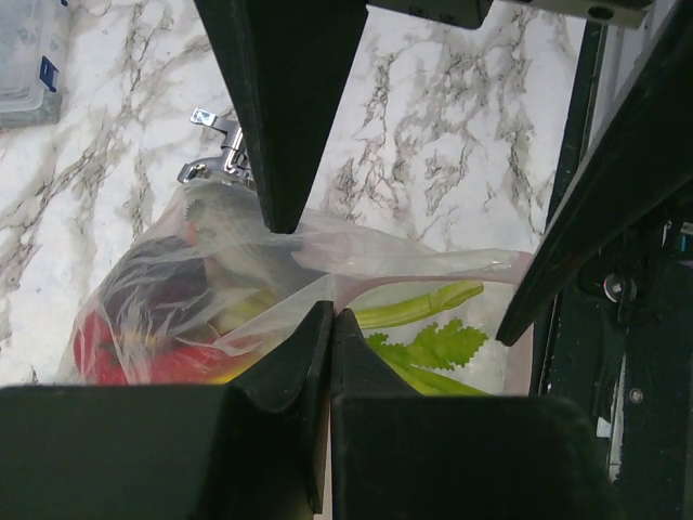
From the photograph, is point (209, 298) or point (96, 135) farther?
point (96, 135)

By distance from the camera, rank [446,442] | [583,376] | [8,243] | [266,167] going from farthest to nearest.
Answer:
[8,243] > [583,376] > [266,167] > [446,442]

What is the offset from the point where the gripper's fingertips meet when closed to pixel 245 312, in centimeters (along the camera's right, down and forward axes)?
(-6.6, 1.4, 14.4)

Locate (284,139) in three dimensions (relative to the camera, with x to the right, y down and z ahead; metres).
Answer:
(-0.019, -0.036, 0.121)

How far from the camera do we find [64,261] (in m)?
0.414

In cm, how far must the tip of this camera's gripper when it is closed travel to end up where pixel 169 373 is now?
17.7

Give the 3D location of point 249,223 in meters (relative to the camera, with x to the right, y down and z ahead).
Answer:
(-0.075, -0.031, 0.318)

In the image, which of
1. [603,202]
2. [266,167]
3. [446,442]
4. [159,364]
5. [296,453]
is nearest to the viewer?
[446,442]

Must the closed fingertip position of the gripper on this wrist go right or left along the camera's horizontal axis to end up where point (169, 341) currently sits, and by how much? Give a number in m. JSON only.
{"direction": "left", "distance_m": 0.112}

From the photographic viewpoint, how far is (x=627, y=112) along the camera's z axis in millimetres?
67

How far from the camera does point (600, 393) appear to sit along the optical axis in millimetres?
378

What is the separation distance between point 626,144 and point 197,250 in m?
0.277

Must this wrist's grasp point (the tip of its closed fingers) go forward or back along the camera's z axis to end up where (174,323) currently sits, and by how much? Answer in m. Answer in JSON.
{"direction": "forward", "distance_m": 0.132}

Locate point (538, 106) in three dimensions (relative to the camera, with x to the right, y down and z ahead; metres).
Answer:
(0.210, -0.175, 0.466)

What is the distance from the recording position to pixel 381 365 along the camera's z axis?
9.1 centimetres

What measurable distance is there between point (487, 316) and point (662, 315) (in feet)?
0.540

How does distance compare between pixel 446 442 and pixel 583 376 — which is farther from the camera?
pixel 583 376

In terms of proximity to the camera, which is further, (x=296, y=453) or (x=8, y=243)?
(x=8, y=243)

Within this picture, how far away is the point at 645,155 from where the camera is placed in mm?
70

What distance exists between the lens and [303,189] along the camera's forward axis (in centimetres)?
14.0

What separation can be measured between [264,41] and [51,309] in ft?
1.352

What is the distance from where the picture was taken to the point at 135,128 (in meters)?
0.458

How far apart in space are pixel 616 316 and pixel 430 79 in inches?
12.35

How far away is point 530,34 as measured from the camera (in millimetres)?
495

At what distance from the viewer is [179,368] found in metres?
0.277

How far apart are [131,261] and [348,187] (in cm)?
22.4

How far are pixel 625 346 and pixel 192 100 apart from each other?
0.507 meters
